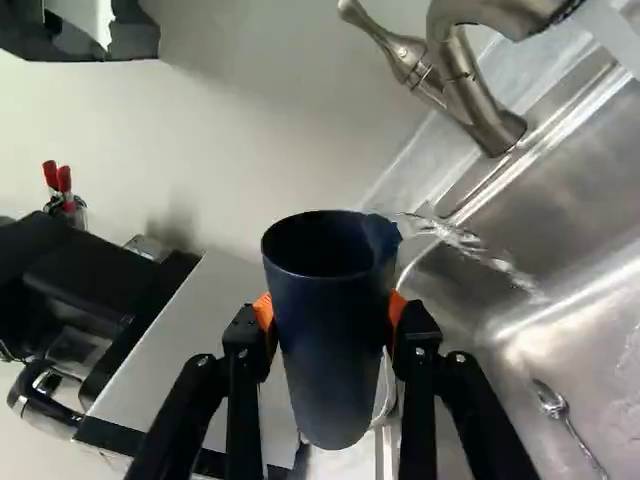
Prompt: For the log: distance between the curved silver-grey metal faucet at (473, 92) and the spot at pixel (417, 255) (centimeters)? A rough figure will do. Answer in a sentence.
Response: As the crow flies, the curved silver-grey metal faucet at (473, 92) to the spot at pixel (417, 255) is 23 centimeters.

Prompt: The curved silver-grey metal faucet at (473, 92) or the spot at pixel (417, 255): which one is nearer the camera? Answer in a sentence.
Response: Between the curved silver-grey metal faucet at (473, 92) and the spot at pixel (417, 255), the one that comes first in depth is the curved silver-grey metal faucet at (473, 92).

Prompt: Quick one: how much further out is the spot at pixel (559, 201) than the spot at pixel (400, 359) (centimeters)? A rough figure will do. Answer in a sentence.
Response: The front-to-back separation from the spot at pixel (400, 359) back to the spot at pixel (559, 201) is 17 centimeters.

Prompt: Report the depth value at the spot at pixel (431, 447). [centimeters] A rough figure will do. Answer in a sentence.
Response: Along the camera's viewing axis, the spot at pixel (431, 447) is 8 centimeters out.

Prompt: how far between the spot at pixel (104, 359) and the spot at pixel (105, 305)
[centimeters] A rough figure will do. Answer in a sentence.
Response: The distance from the spot at pixel (104, 359) to the spot at pixel (105, 305) is 9 centimeters.

Prompt: More than 20 centimeters between the camera and the spot at pixel (104, 359)? (Y/N)
Response: Y.

Prompt: Any idea how far the spot at pixel (400, 359) is from the spot at pixel (431, 447) (centimeters)? A rough figure will do. Answer in a sentence.
Response: The distance from the spot at pixel (400, 359) to the spot at pixel (431, 447) is 5 centimeters.

Prompt: From this vantage point, how far off is the spot at pixel (432, 254) (centimeters)? A rough figure will do. Answer in a sentence.
Response: Relative to the camera, the spot at pixel (432, 254) sits at a depth of 38 centimeters.

